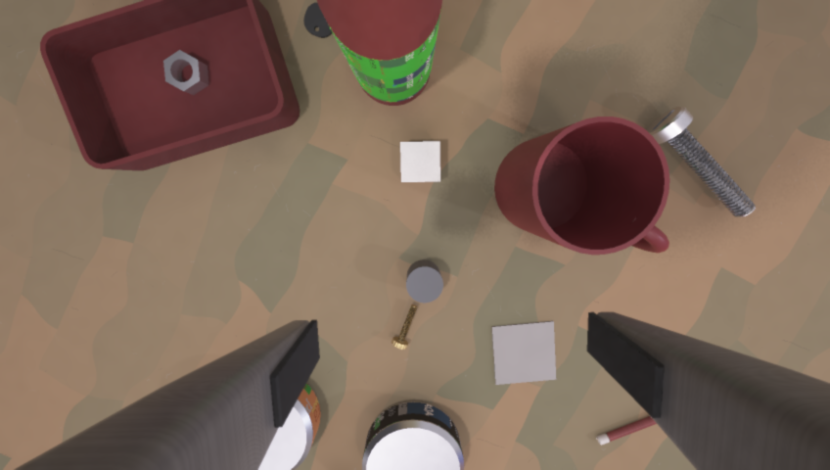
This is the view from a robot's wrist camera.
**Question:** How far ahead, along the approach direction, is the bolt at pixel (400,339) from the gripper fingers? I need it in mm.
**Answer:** 186 millimeters more.

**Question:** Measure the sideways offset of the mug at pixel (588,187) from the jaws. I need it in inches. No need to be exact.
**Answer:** 5 inches to the right, roughly.

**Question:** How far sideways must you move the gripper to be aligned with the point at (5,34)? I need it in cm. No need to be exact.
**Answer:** From here, 33 centimeters to the left.

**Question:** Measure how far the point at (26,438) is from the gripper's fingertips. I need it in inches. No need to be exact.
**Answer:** Around 18 inches to the point at (26,438).

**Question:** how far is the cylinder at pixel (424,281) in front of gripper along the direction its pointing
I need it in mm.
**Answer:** 169 millimeters or so.

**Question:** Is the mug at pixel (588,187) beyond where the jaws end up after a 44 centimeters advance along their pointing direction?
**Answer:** No

